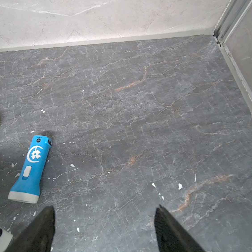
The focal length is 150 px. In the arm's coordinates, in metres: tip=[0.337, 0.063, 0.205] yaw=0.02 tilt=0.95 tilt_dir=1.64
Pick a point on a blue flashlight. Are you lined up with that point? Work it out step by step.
Blue flashlight: pixel (32, 169)
Spot straight below the gripper: (113, 213)
Offset right in the image ~ -0.144 m
Offset up in the image ~ 0.062 m
Image right, in the arm's axes = (cos(yaw), sin(yaw)) = (cos(0.02), sin(0.02)) = (1.000, 0.020)
Image up, in the arm's axes = (-sin(yaw), cos(yaw)) = (-0.020, 1.000)
Move = offset right * image right + offset up * image up = -0.144 * (1.000, 0.020) + 0.062 * (-0.020, 1.000) = (-0.145, 0.059) m
Goal = tip + move = (0.337, 0.063) + (-0.145, 0.059) = (0.192, 0.122) m
Distance to move = sqrt((-0.145)**2 + 0.059**2) = 0.157 m
Lined up (within 0.02 m)? 0.157 >= 0.02, so no
